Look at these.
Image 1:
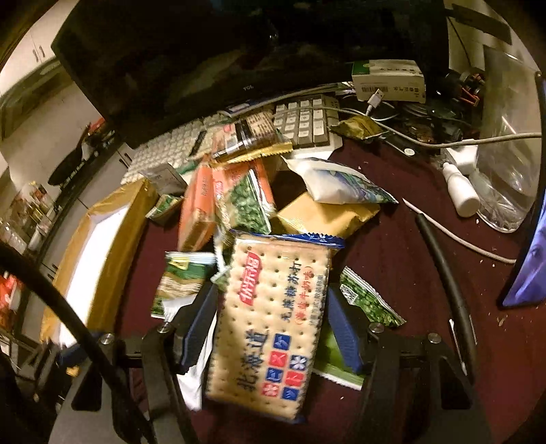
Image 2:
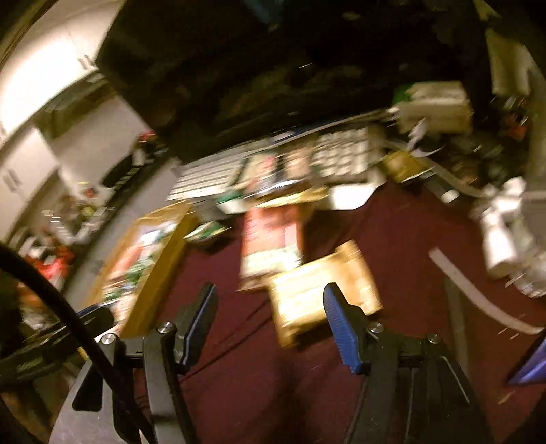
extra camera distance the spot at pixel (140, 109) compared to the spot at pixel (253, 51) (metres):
0.143
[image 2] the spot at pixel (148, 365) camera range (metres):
0.051
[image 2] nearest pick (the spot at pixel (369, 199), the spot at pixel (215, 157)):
spot at pixel (369, 199)
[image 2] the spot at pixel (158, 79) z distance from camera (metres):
0.301
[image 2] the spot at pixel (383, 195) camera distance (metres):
0.201
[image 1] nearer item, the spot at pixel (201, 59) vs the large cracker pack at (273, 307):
large cracker pack at (273, 307)
